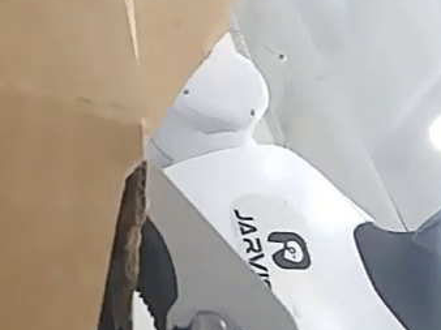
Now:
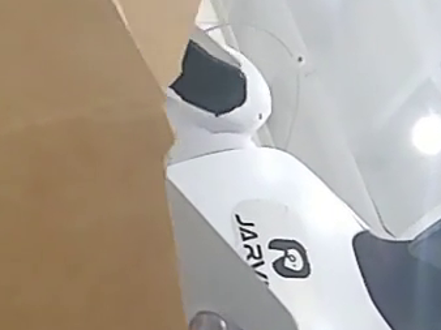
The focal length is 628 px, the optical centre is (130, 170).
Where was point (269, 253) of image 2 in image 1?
[268, 246]
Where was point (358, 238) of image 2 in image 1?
[359, 229]
